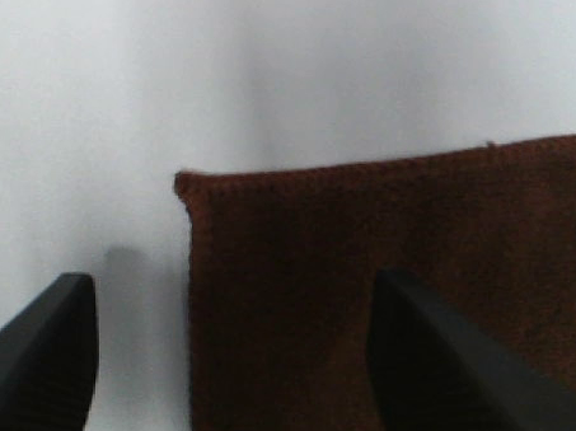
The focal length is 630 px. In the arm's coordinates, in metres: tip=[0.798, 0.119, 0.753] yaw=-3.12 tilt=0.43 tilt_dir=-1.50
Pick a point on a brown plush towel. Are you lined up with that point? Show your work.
Brown plush towel: at (523, 230)
Where the gripper would land: (231, 295)
Gap right in the image: about 0.067 m
Gap up in the image: about 0.017 m
Image right, in the arm's axes = (cos(yaw), sin(yaw)) = (cos(-3.12), sin(-3.12)) = (-1.000, -0.022)
Image up, in the arm's axes = (-sin(yaw), cos(yaw)) = (0.022, -1.000)
Move = gap right * image right + gap up * image up = 0.067 * (-1.000, -0.022) + 0.017 * (0.022, -1.000) = (-0.067, -0.018) m
New position = tip + move = (0.798, 0.119) + (-0.067, -0.018) = (0.731, 0.101) m
Length of the move = sqrt((-0.067)^2 + (-0.018)^2) = 0.069 m
Lined up (within 0.02 m)? 0.069 >= 0.02, so no
